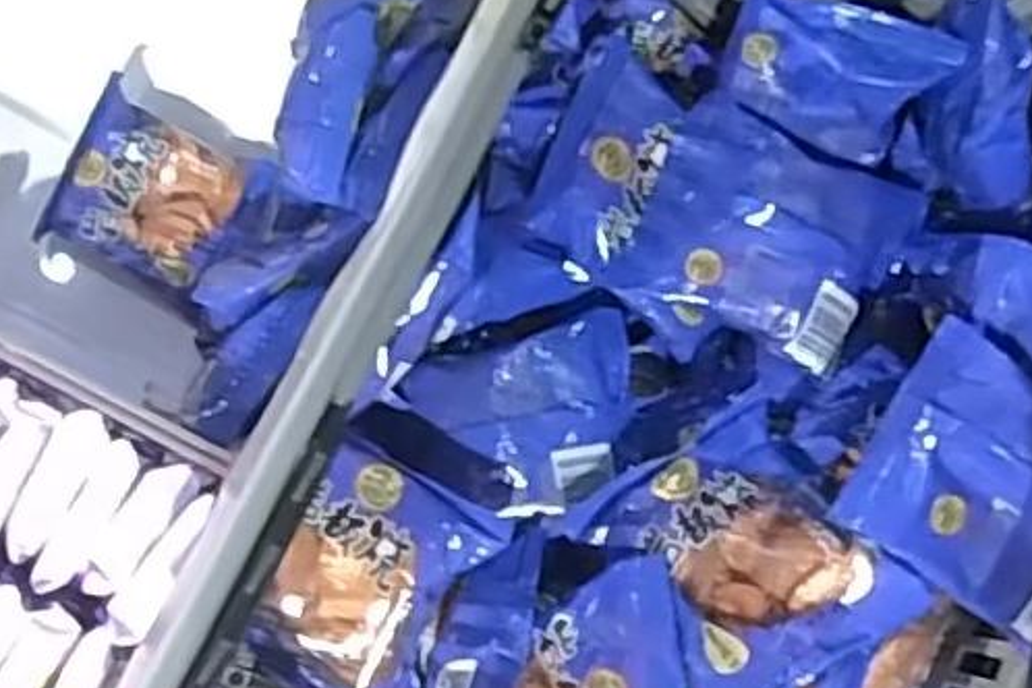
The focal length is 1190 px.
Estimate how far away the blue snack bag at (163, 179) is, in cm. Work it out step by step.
Edge pixels: (140, 61), (49, 241)
Actual size ≈ 10.3 cm
Size in pixels = √((140 - 49)² + (241 - 61)²) = 202 px
Depth = focal length × actual size / size in pixels = 1190 × 10.3 / 202 = 60.7 cm
